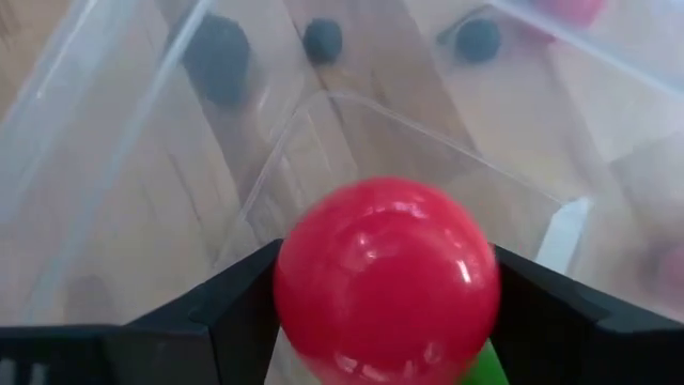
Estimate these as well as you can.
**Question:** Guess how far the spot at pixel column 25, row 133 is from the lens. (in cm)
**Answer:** Approximately 12.0 cm.

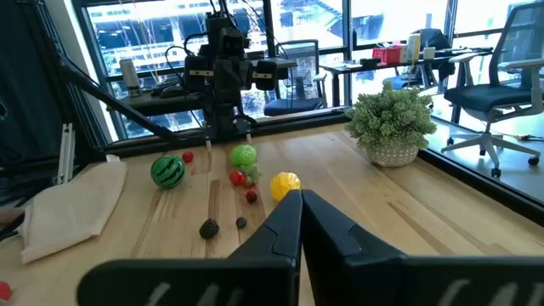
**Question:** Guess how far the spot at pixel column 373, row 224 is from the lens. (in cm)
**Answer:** Approximately 36.7 cm.

